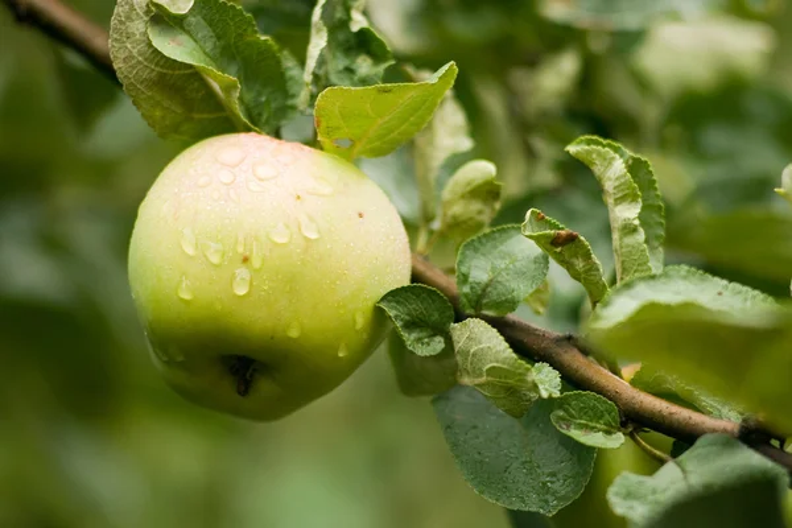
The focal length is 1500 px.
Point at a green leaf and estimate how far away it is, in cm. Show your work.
Location: (514, 453)
Opposite edges: (433, 404), (581, 491)
Span in the image = √((581 - 433)² + (491 - 404)²) = 172 px
Physical span ≈ 4.5 cm
Depth = focal length × physical span / span in the image = 1500 × 4.5 / 172 = 39.2 cm
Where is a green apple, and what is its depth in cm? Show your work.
Location: (262, 273)
Opposite edges: (217, 408), (306, 147)
Span in the image = √((306 - 217)² + (408 - 147)²) = 276 px
Physical span ≈ 6.9 cm
Depth = focal length × physical span / span in the image = 1500 × 6.9 / 276 = 37.5 cm
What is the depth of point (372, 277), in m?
0.382
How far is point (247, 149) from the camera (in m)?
0.387
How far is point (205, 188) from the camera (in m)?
0.376
